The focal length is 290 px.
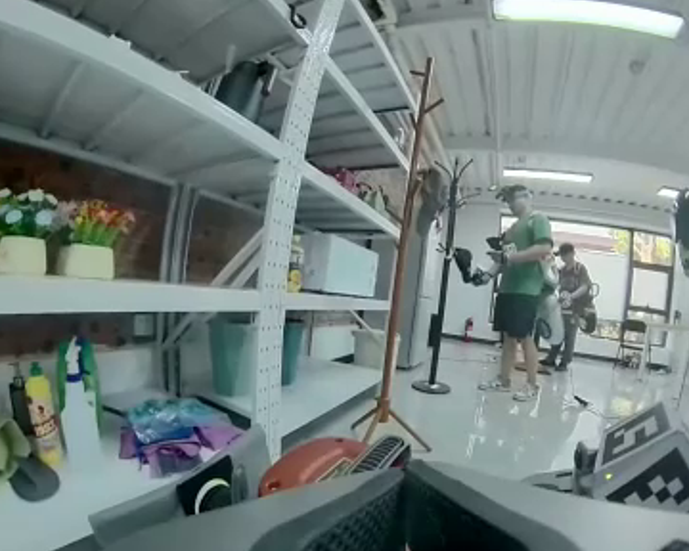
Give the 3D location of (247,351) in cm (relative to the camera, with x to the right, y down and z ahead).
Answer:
(-37.8, 27.9, 108.9)

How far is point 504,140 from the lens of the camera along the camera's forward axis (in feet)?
10.71

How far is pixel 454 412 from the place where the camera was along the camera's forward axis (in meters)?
1.48

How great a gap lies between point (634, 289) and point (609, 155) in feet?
9.30

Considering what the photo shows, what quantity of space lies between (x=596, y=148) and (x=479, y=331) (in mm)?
3242

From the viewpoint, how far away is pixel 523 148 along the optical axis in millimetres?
3141

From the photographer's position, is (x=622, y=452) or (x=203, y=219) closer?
(x=622, y=452)

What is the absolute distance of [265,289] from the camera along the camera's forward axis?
822 mm

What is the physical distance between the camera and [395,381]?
2.05 m

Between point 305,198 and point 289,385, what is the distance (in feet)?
2.75

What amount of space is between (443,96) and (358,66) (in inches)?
75.59

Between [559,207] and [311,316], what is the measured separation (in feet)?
16.14

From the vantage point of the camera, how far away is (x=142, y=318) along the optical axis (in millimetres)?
1106

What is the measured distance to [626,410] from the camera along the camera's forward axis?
1418mm

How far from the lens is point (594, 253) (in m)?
4.04

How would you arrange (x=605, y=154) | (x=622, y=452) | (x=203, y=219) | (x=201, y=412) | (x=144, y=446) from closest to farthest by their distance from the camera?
(x=622, y=452) → (x=144, y=446) → (x=201, y=412) → (x=203, y=219) → (x=605, y=154)

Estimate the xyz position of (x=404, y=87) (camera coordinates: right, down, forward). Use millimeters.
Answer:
(303, -1105, 1568)

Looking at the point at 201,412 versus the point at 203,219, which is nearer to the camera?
the point at 201,412

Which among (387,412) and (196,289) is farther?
(387,412)

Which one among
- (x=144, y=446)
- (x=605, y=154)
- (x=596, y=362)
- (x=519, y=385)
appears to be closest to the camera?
(x=144, y=446)

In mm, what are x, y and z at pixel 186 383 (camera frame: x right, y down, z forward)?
(-716, 447, 1187)

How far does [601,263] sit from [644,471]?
583.2cm

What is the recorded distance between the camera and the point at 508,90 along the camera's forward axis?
2.52 metres
